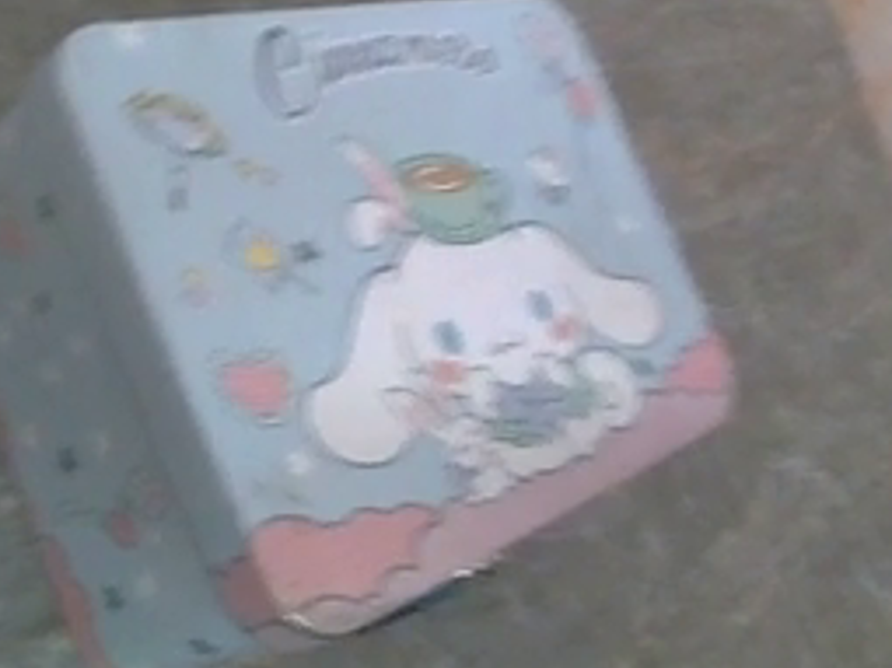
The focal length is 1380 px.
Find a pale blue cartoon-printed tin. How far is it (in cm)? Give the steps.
Pixel: (327, 302)
Edge pixels: (222, 14), (436, 588)
Size in the image = sqrt((436 - 222)^2 + (588 - 14)^2) = 613 px
Actual size: about 12.9 cm
Distance from the camera = focal length * actual size / size in the image = 1380 * 12.9 / 613 = 29.0 cm
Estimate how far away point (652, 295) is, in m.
0.365
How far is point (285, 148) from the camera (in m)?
0.295
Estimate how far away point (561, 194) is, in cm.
35.5
